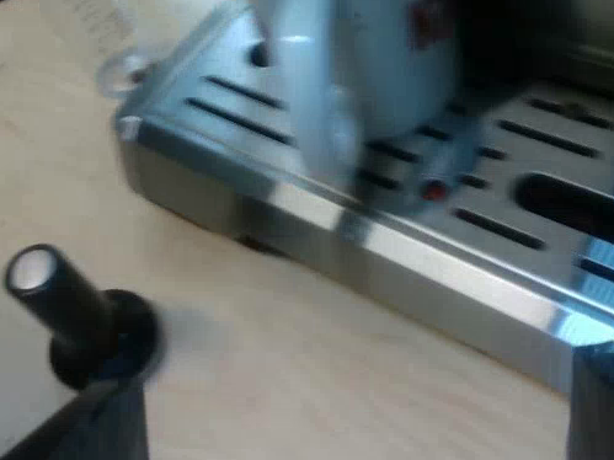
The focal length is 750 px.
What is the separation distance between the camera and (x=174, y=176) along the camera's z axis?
0.347m

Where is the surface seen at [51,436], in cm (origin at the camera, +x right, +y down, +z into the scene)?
(-3.0, 2.4, 8.9)

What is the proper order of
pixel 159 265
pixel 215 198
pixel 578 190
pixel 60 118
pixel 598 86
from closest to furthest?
pixel 578 190 → pixel 598 86 → pixel 215 198 → pixel 159 265 → pixel 60 118

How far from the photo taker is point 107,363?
33.3cm

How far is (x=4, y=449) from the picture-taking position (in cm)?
32.9

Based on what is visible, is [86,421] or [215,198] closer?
[86,421]

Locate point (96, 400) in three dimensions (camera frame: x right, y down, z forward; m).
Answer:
(-0.027, 0.022, 0.099)

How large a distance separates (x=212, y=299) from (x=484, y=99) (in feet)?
0.498

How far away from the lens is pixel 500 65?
12.76 inches

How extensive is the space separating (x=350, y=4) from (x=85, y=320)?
6.57 inches

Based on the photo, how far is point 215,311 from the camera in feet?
1.138

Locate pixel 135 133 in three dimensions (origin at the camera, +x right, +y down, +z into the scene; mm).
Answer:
(-77, -44, 349)

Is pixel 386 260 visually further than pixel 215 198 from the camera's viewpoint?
No

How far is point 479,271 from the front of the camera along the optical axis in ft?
0.884

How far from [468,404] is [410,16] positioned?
0.151 m

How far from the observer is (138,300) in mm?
348

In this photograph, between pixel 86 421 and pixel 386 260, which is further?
pixel 386 260

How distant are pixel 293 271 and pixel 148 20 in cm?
22.1

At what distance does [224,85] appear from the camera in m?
0.351

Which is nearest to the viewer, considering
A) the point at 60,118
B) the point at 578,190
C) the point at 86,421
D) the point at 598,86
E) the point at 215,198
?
the point at 86,421

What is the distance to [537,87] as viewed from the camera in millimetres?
312

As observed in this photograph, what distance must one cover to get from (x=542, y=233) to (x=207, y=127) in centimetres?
15.3

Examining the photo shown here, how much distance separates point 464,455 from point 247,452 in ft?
0.284
